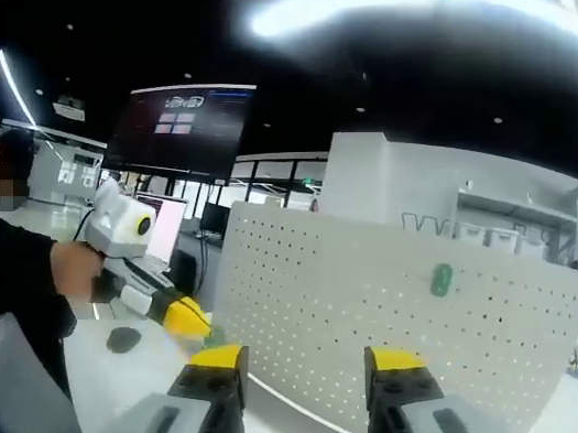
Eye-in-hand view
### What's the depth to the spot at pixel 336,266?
Roughly 34.8 centimeters.

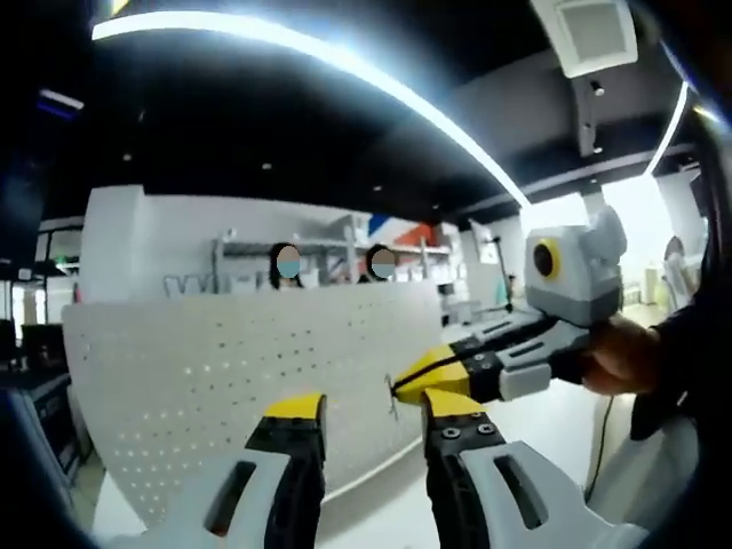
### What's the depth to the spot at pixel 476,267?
Roughly 480.5 centimeters.

